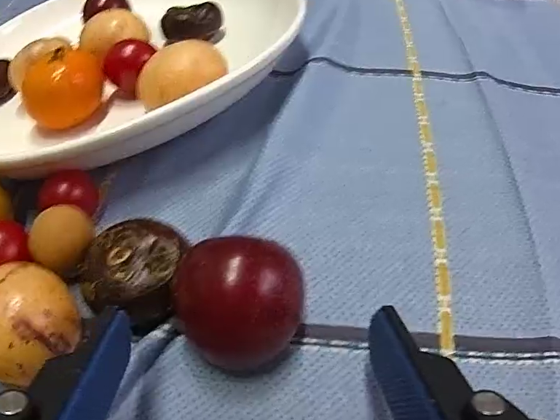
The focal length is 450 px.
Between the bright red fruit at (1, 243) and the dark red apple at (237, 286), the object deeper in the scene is the bright red fruit.
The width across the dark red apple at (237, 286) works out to 3.7cm.
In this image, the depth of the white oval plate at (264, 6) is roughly 28.1cm.
